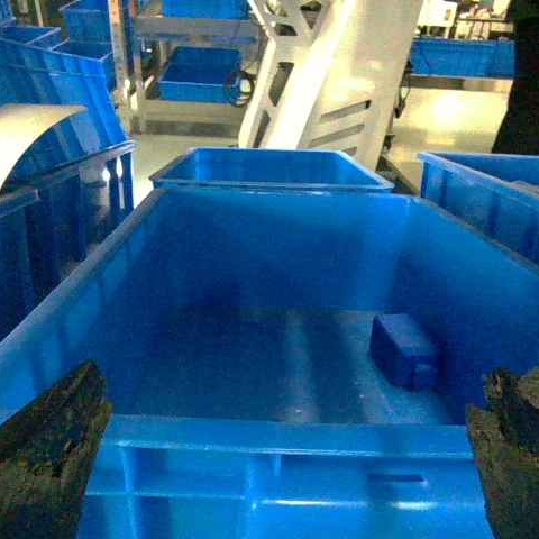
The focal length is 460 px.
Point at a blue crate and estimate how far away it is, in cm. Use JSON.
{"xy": [322, 171], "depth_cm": 94.8}
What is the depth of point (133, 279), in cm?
37.4
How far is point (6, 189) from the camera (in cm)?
48.8
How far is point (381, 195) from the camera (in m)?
0.54
